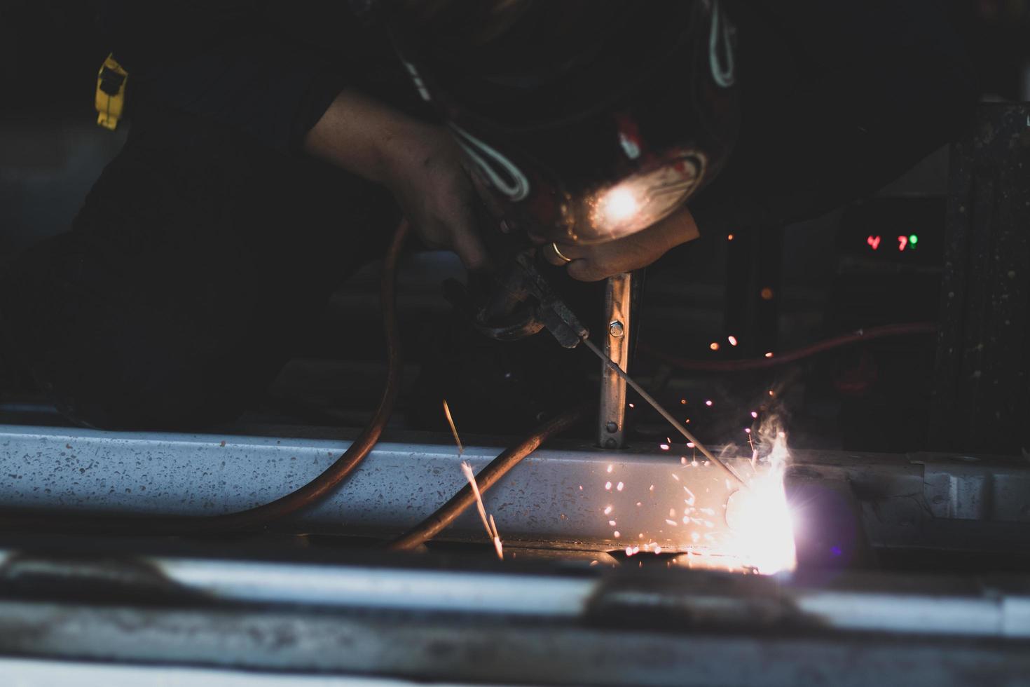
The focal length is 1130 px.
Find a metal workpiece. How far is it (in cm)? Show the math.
Pixel: (618, 357)
Edge pixels: (609, 447), (620, 274)
Size in the image = sqrt((620 - 609)^2 + (447 - 274)^2) = 173 px
True size: about 16.0 cm
Depth = focal length * true size / size in the image = 1130 * 16.0 / 173 = 104.5 cm
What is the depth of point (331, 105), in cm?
107.3
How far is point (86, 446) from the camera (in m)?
1.09
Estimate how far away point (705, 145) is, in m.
0.84
